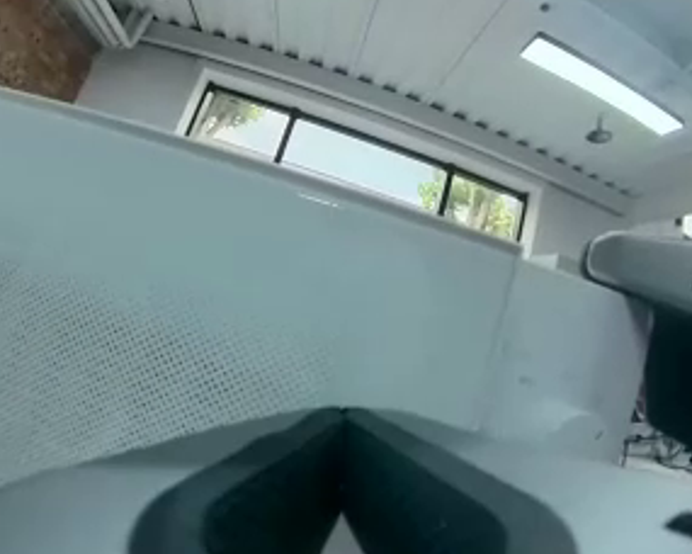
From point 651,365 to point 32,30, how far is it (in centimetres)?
346.4

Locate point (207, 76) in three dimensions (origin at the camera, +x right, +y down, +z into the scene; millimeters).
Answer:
(-1279, -1823, 2931)

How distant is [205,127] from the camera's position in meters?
3.088

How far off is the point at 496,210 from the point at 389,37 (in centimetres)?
204.5

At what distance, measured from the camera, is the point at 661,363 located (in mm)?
141

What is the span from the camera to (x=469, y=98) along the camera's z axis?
9.185 feet

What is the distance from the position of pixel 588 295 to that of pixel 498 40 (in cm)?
263.8

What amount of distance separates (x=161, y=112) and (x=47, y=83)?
100.2 centimetres

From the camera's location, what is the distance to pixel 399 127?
319.1 cm

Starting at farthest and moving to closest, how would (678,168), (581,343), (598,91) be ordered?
(678,168), (598,91), (581,343)

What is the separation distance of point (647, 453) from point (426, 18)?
8.342 ft

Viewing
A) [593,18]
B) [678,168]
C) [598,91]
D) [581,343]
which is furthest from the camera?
[678,168]

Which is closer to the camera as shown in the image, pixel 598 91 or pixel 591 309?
pixel 591 309

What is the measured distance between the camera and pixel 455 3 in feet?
6.039

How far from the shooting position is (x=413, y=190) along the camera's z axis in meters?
3.439

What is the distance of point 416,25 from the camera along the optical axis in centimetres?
213.0

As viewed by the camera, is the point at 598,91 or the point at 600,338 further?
the point at 598,91

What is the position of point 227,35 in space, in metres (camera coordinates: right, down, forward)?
(-1.054, -2.112, 2.719)

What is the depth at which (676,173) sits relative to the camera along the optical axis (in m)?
2.733

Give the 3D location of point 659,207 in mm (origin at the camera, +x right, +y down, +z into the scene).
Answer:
(3294, -647, 3124)

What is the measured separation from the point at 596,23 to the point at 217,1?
2.620m

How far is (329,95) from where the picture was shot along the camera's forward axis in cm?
304.1

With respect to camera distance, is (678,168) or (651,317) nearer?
(651,317)
